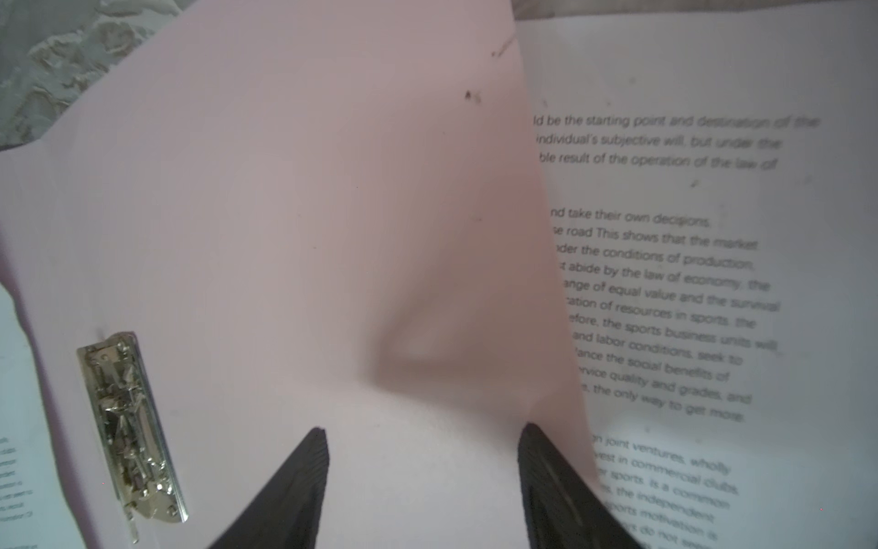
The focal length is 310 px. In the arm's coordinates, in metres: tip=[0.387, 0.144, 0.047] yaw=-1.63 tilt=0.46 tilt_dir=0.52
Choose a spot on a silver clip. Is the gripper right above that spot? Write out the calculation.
Silver clip: at (129, 429)
Going straight down, the gripper lands at: (435, 393)
Gap right in the image ≈ -0.169 m
Gap up in the image ≈ -0.037 m
Image right, in the arm's axes = (cos(yaw), sin(yaw)) = (cos(-1.63), sin(-1.63)) = (-0.059, -0.998)
Image up, in the arm's axes = (-sin(yaw), cos(yaw)) = (0.998, -0.059)
Move = gap right · image right + gap up · image up = -0.169 · (-0.059, -0.998) + (-0.037) · (0.998, -0.059) = (-0.027, 0.171) m
New position = tip + move = (0.387, 0.144) + (-0.027, 0.171) = (0.360, 0.315) m
Distance to move = √((-0.027)² + 0.171²) = 0.173 m
Lined up (within 0.02 m)? 0.173 ≥ 0.02, so no
